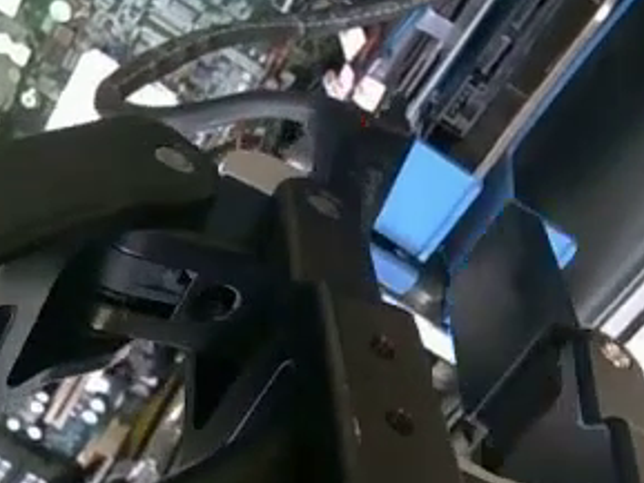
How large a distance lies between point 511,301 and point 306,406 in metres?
0.065

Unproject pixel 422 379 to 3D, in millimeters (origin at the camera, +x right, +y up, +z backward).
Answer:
(11, -14, -91)

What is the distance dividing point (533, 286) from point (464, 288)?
0.022 metres

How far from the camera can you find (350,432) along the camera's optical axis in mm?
80

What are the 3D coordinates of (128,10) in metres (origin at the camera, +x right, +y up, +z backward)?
(-0.075, 0.090, -0.349)

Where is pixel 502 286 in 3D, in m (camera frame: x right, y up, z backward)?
(0.031, -0.008, -0.148)

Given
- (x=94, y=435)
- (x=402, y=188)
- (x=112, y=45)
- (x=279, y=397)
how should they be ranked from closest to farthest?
(x=279, y=397) < (x=402, y=188) < (x=112, y=45) < (x=94, y=435)

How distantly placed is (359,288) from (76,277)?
0.034m

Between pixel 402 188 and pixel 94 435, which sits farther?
pixel 94 435

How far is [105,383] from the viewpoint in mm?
425

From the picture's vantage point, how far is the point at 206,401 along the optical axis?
11.9 centimetres

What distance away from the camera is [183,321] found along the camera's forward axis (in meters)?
0.114

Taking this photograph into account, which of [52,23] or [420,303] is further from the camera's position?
[52,23]

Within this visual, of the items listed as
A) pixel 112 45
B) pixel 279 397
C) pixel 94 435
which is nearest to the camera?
pixel 279 397

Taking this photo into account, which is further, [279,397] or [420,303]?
[420,303]

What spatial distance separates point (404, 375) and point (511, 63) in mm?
130

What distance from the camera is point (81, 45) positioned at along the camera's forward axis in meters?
0.359

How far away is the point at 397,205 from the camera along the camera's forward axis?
218 millimetres

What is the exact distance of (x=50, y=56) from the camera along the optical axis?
363mm

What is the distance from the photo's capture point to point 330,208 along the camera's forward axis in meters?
0.123

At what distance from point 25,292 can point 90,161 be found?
0.017 m

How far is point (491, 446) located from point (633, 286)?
102mm

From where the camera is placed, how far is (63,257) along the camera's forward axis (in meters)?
0.100
